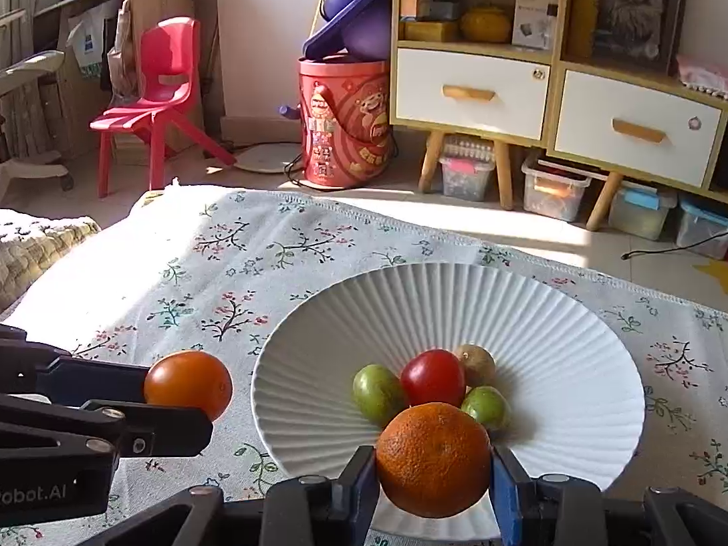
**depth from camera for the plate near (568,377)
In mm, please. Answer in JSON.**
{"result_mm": 288}

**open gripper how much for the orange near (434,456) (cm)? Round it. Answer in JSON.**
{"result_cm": 3}

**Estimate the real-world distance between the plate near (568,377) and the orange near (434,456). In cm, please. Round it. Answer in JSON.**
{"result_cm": 18}

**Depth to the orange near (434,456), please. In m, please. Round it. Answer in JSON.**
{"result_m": 0.13}

